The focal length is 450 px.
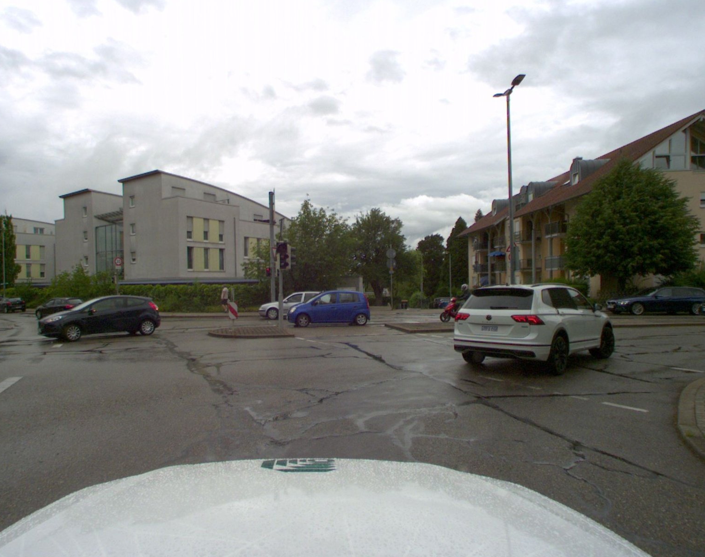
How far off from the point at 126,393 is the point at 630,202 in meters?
30.8

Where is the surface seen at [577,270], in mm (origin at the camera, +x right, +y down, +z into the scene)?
(14174, -460, 31462)

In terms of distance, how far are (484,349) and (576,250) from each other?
2670 centimetres

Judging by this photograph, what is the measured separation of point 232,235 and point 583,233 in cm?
3027

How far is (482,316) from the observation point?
338 inches

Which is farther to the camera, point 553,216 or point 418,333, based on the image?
point 553,216

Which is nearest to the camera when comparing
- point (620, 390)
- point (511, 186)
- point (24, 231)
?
point (620, 390)

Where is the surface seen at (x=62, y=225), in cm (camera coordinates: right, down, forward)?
(-3472, -620, 4924)

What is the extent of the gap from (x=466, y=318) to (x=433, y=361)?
1.66m

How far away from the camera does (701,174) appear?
35084 millimetres

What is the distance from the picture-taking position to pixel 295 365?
30.3ft

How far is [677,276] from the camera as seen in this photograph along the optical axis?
31.5 meters

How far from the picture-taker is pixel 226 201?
47363 millimetres

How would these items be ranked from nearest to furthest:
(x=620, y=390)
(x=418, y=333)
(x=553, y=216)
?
1. (x=620, y=390)
2. (x=418, y=333)
3. (x=553, y=216)

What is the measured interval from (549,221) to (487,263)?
17.0m

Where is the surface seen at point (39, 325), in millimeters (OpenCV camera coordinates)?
(-18070, 2661, 23474)

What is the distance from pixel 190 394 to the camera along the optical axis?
6567 mm

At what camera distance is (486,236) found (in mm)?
59757

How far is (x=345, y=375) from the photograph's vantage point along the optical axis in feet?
27.1

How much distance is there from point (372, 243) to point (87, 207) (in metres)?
31.9

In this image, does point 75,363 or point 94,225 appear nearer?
point 75,363

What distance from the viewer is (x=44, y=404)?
5.78 meters
